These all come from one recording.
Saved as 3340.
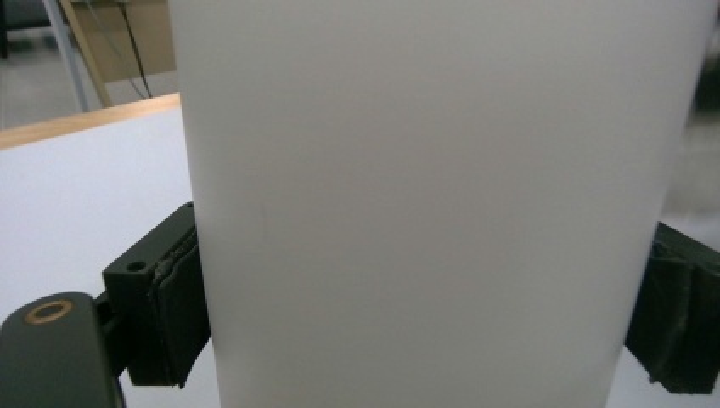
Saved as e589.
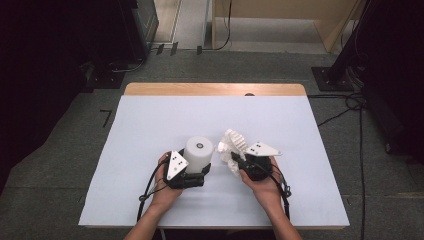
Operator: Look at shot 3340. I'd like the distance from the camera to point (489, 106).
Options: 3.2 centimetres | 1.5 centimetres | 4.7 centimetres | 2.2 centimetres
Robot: 4.7 centimetres
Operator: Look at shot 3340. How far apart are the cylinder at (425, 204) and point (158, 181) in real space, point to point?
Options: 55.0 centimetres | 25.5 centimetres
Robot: 25.5 centimetres
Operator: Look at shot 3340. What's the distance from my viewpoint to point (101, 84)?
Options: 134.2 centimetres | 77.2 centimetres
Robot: 134.2 centimetres
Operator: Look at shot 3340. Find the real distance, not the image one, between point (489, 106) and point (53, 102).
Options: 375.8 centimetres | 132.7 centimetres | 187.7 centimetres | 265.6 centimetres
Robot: 265.6 centimetres
